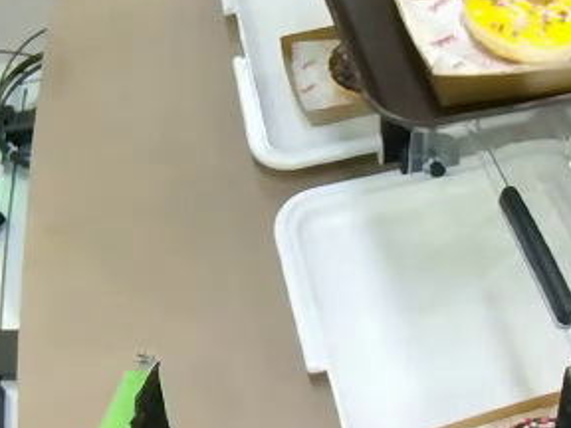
<question>Tell me whether the spot at (292, 302) is closer to the camera than the spot at (314, 153). Return a boolean.</question>
<answer>True</answer>
<question>Which object, the spot at (92, 151) or the spot at (278, 320), has more distance to the camera?</question>
<answer>The spot at (92, 151).</answer>
<question>How much distance separates the camera from the spot at (16, 68)?</question>
<answer>About 105.5 cm.</answer>
<question>From the camera, how far is the spot at (84, 377)?</question>
<answer>About 59.5 cm.</answer>
<question>So how far away from us is the spot at (482, 246) in this picture?</question>
<answer>About 61.5 cm.</answer>
<question>What distance is there between the spot at (92, 151) and the spot at (16, 68)?</question>
<answer>About 39.0 cm.</answer>
